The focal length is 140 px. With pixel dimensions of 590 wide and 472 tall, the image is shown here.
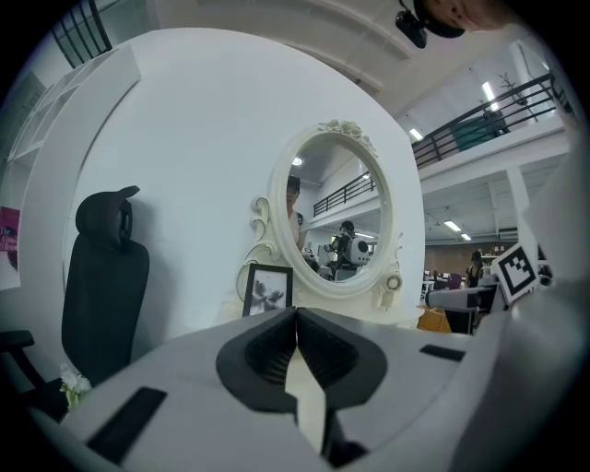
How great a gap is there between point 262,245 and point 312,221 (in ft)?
0.64

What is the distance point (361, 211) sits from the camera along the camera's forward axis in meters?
0.55

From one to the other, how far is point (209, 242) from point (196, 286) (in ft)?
0.44

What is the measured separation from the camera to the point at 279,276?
345 millimetres

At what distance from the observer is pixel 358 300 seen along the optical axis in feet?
1.48

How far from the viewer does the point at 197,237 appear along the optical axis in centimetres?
35.5

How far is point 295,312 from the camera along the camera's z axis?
10.0cm

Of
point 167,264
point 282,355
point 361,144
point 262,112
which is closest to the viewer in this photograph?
point 282,355

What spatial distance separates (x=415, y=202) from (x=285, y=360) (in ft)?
3.24

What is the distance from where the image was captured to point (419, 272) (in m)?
0.63

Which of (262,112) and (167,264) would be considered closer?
(167,264)

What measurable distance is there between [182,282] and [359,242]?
623 millimetres

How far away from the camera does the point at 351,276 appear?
48.6 cm

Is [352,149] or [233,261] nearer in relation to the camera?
[233,261]

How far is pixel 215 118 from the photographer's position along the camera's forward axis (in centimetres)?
38.0

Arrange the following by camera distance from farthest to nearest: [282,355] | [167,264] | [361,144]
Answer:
[361,144] > [167,264] > [282,355]

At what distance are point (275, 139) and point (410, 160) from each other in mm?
951

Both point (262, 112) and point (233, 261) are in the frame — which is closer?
point (233, 261)

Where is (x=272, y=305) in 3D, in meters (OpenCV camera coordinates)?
(-0.051, 0.160, 0.303)

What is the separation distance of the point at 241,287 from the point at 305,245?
228mm

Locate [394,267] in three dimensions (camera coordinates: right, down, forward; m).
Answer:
(0.422, 0.129, 0.509)

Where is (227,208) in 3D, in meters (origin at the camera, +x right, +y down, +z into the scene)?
(-0.200, -0.085, 0.386)

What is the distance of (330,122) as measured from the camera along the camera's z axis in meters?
0.45
